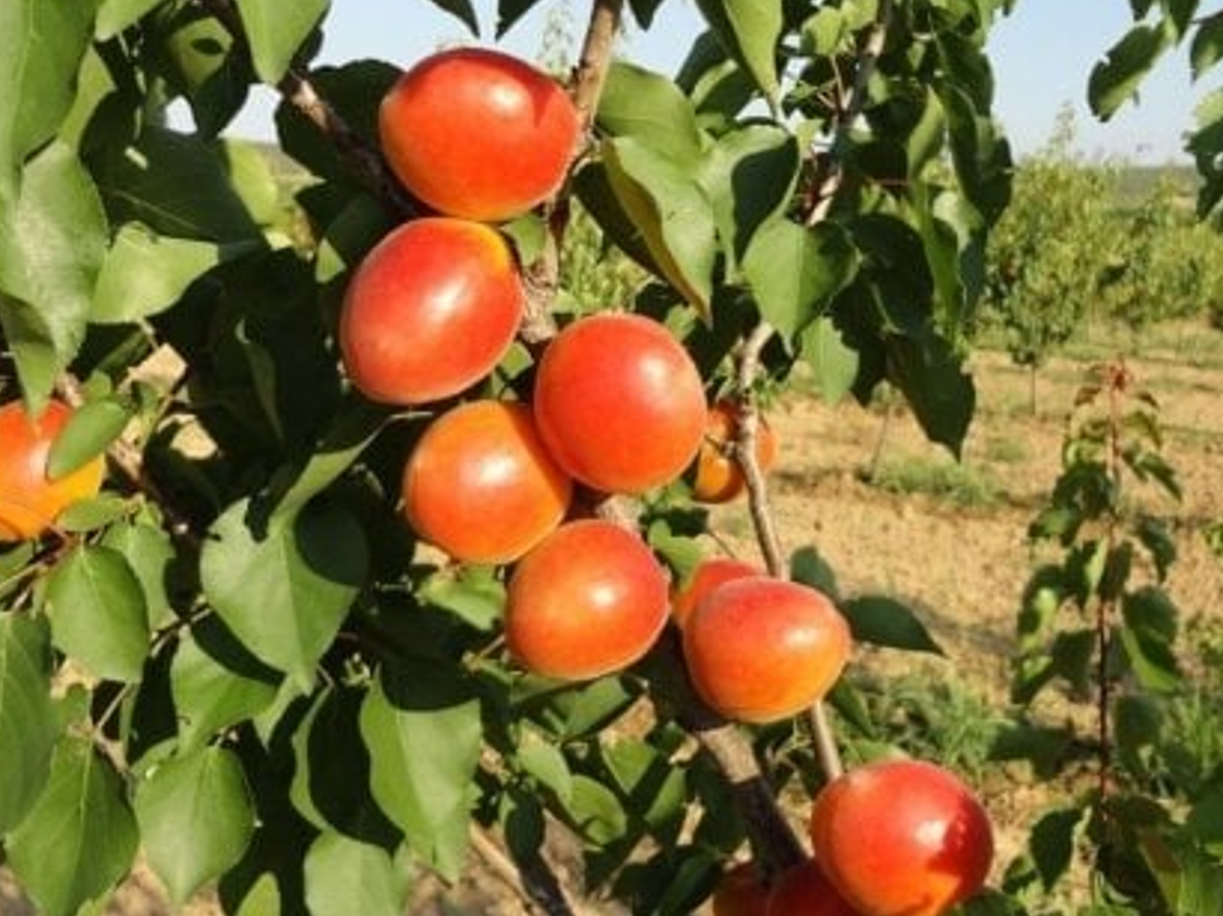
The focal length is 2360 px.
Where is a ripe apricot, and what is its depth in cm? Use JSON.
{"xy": [478, 132], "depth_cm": 60.7}
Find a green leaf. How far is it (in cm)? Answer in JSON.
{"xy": [40, 258], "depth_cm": 57.0}
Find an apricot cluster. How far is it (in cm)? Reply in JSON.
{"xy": [601, 452], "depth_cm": 62.7}
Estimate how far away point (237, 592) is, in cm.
64.5
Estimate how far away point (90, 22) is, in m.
0.541
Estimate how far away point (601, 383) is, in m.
0.625
